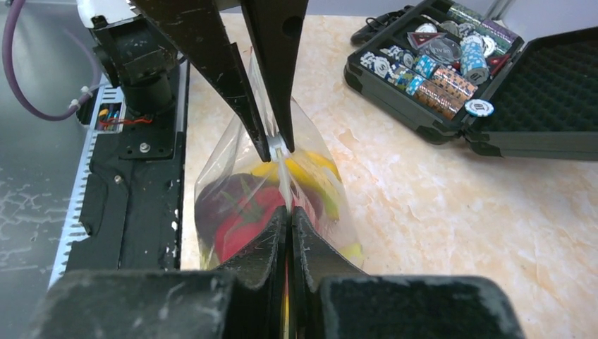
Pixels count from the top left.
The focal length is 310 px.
Is the zipper at (284, 176) more in the foreground than point (249, 260)? True or false? -> False.
Is point (251, 246) more in the foreground than point (469, 39)? True or false? -> True.
Is point (5, 131) more in the foreground than point (88, 56)? True or false? -> True.
I'm wondering how far point (469, 39) is from the zipper at (284, 176). Give it in cm. -> The distance is about 53.7cm.
